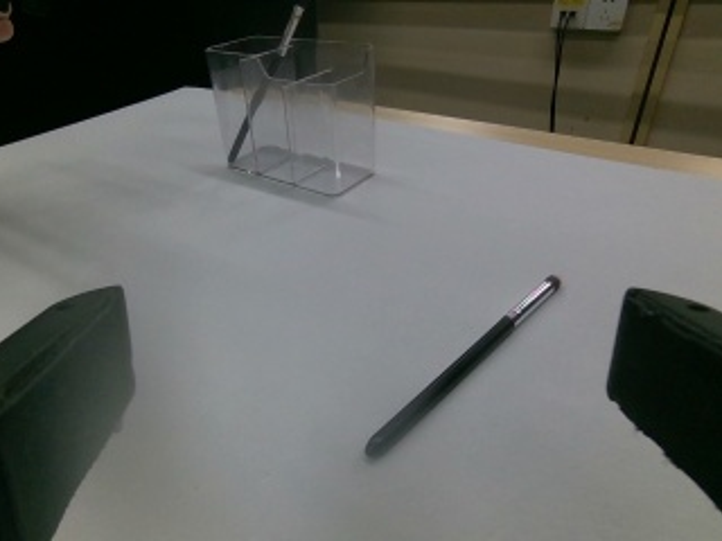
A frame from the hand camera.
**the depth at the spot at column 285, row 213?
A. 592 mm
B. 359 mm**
B.

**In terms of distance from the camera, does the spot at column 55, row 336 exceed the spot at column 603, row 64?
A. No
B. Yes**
A.

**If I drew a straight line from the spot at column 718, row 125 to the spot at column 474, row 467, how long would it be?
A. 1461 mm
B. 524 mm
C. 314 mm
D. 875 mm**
A.

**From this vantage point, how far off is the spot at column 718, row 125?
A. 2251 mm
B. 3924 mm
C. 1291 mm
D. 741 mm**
C.

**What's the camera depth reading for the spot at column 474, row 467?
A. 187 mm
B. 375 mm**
A.

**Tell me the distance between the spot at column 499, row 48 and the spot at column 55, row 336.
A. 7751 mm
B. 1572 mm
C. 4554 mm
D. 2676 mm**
B.

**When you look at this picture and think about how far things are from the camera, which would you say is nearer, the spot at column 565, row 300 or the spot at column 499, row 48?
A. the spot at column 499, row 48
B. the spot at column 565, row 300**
B.

